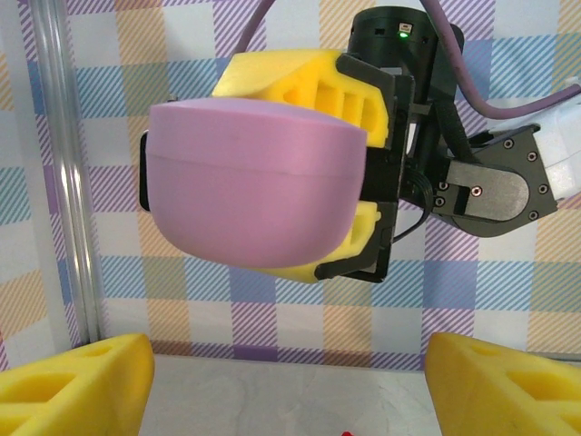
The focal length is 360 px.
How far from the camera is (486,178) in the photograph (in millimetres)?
206

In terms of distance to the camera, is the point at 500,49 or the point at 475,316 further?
the point at 475,316

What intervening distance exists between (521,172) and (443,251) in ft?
1.371

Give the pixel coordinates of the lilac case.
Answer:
[254, 186]

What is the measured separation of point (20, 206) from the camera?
581 millimetres

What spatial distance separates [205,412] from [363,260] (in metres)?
0.465

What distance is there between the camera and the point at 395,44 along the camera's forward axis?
0.684 ft

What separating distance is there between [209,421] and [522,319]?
53.7 cm

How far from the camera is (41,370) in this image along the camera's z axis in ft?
0.229

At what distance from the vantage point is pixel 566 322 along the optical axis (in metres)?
0.597

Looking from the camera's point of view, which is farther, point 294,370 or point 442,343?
point 294,370

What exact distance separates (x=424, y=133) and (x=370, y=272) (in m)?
0.131

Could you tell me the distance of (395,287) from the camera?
2.072 feet

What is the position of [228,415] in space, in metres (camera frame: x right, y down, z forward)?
(-0.078, 0.270, 0.487)

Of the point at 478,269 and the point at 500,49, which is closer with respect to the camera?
the point at 500,49

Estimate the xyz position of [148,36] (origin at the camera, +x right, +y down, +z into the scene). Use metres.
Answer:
(-0.238, -0.317, 0.614)

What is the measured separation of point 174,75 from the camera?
24.43 inches

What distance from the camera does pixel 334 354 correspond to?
67.0 centimetres
